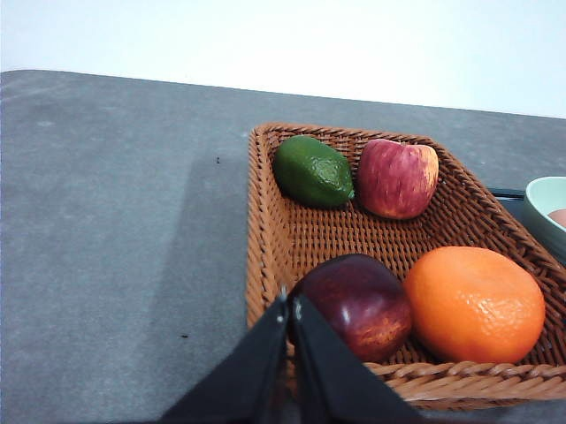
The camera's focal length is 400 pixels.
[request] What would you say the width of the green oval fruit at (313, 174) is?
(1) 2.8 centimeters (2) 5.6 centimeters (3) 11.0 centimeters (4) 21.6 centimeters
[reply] 2
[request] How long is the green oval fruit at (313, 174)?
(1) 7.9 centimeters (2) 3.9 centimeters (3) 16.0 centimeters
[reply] 1
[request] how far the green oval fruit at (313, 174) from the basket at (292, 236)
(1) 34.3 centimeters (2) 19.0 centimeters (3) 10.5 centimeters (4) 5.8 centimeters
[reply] 4
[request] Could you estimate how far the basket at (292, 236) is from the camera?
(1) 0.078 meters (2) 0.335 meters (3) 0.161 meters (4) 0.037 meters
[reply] 2
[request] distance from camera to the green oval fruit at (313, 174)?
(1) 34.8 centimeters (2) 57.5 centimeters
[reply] 1
